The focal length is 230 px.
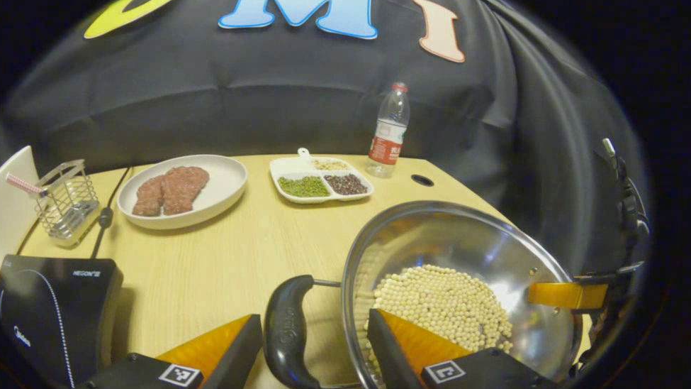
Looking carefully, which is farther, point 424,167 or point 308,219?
point 424,167

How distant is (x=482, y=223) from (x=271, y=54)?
20.51 inches

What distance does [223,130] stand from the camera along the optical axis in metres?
0.436

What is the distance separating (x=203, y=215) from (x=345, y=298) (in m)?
0.214

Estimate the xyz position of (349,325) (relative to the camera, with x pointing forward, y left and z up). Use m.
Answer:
(0.100, -0.005, -0.077)

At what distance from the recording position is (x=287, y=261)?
22.7 cm

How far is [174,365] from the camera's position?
0.046 m

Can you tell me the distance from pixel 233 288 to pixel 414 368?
0.587 feet

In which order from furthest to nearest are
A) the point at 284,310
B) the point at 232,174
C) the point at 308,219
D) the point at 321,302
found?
the point at 232,174 > the point at 308,219 > the point at 321,302 > the point at 284,310

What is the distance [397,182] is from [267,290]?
0.381 meters

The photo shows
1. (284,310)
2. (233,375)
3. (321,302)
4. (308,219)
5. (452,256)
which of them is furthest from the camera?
(308,219)

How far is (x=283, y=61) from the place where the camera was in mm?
410

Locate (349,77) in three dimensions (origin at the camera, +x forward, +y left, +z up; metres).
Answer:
(0.487, -0.023, 0.326)

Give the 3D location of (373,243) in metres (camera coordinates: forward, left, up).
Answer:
(0.187, -0.025, -0.046)

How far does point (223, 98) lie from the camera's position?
39.8cm

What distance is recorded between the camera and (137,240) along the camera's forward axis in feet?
0.621

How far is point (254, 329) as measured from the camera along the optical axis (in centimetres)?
10.7

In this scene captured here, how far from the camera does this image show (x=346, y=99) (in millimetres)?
516

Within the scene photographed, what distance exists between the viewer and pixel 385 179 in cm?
48.8

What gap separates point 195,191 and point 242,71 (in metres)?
0.313

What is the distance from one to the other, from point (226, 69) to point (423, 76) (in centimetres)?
51.5

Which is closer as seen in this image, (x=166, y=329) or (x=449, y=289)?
(x=166, y=329)

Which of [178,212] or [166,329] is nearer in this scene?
[166,329]
